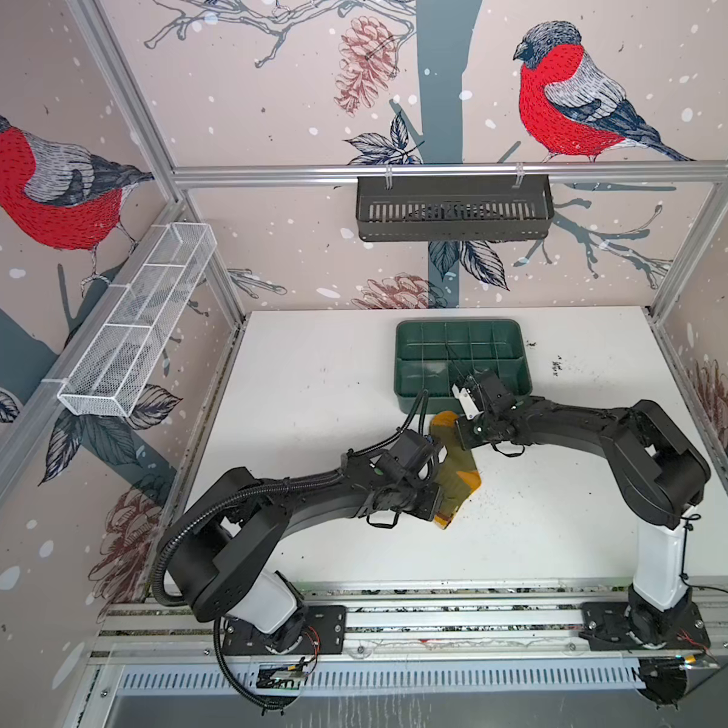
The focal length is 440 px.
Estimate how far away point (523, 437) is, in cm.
71.8
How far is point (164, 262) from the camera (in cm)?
89.1
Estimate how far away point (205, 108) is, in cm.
85.2
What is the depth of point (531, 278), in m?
1.20
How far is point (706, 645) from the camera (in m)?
0.72
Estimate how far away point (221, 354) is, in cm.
119.8
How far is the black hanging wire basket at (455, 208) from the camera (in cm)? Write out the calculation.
Real size ~ 16.5 cm
Endpoints: (455, 174), (455, 242)
Apparent size = 242 - 174 = 68 px
Depth = focal length * real size / apparent size = 440 * 16.5 / 68 = 106.8 cm
